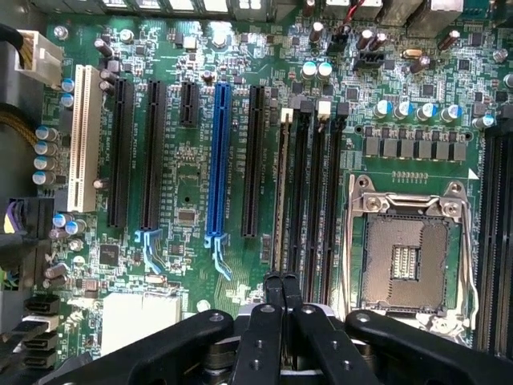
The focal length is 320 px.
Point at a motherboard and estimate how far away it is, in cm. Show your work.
Position in the image: (216, 154)
Opposite edges: (40, 188), (483, 173)
Size in the image = √((483 - 40)² + (188 - 173)²) = 443 px
True size ≈ 27.3 cm
Distance = focal length × true size / size in the image = 320 × 27.3 / 443 = 19.7 cm
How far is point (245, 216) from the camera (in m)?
0.186
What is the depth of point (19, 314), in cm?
19.2
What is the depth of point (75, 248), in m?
0.195
